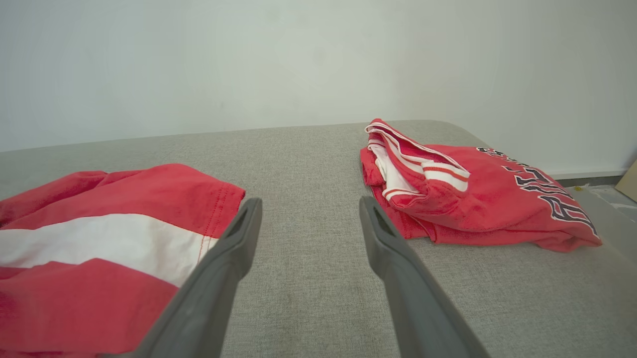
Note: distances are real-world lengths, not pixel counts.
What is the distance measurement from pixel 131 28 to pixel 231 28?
0.210 meters

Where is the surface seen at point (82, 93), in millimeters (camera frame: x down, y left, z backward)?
(-248, 565, -559)

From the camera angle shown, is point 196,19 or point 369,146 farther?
point 196,19

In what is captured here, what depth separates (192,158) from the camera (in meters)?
0.343

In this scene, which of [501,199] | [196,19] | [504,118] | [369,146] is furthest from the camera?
[504,118]

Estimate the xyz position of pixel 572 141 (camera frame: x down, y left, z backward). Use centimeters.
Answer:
(-16.7, -77.4, -70.1)

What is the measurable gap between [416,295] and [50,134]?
3.072ft

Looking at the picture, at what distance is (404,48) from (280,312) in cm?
60.1

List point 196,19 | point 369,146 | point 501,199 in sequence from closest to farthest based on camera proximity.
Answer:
1. point 501,199
2. point 369,146
3. point 196,19

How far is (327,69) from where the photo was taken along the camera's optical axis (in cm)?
56.2

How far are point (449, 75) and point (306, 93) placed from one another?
0.349 meters

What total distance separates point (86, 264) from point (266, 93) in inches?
20.45

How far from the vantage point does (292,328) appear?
0.552 feet

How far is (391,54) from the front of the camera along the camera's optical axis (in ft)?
1.801

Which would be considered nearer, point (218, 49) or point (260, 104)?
point (218, 49)

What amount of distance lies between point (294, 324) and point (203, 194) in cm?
13.0

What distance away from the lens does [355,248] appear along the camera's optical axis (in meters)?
0.214

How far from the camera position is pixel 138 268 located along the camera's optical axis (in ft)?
0.538

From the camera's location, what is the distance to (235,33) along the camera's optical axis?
50.9 centimetres

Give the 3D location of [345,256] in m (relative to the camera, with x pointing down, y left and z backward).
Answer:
(0.051, -0.023, -0.209)

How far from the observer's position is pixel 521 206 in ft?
0.679

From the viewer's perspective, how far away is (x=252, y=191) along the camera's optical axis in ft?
0.903

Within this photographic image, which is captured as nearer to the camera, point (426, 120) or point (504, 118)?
point (426, 120)
